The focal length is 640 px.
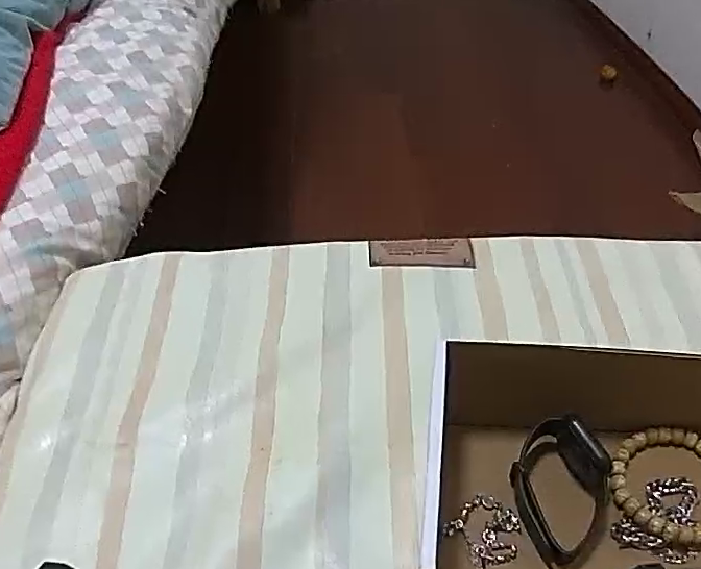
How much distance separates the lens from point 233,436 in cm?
34.9

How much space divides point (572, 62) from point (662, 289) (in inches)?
59.74

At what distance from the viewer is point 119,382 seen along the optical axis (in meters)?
0.383

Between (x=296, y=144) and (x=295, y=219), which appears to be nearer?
(x=295, y=219)

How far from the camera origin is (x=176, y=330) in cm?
41.2

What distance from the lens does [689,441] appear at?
320 millimetres

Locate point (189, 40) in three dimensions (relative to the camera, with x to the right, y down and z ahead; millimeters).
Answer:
(-218, -343, 820)

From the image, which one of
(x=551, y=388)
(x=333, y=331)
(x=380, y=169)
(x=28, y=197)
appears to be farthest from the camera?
(x=380, y=169)

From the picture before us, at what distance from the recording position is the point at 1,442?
36.1 centimetres

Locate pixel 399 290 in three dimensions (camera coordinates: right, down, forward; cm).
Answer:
(3.2, 0.4, 42.5)

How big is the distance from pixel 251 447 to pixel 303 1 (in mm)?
2152

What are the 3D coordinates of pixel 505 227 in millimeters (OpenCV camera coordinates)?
(288, -111, 1174)

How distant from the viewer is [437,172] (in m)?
1.309

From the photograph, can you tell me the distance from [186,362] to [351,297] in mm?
115

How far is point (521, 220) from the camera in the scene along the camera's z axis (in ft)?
3.897

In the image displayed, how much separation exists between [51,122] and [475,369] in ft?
1.709

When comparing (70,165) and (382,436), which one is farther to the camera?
(70,165)

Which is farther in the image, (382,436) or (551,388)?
(382,436)

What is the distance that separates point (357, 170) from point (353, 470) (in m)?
1.058

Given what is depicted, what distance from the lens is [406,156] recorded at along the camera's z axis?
136.2 cm

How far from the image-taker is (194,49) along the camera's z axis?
808 millimetres

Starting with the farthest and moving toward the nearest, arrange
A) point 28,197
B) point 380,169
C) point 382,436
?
point 380,169
point 28,197
point 382,436

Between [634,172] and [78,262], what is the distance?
1.193 meters
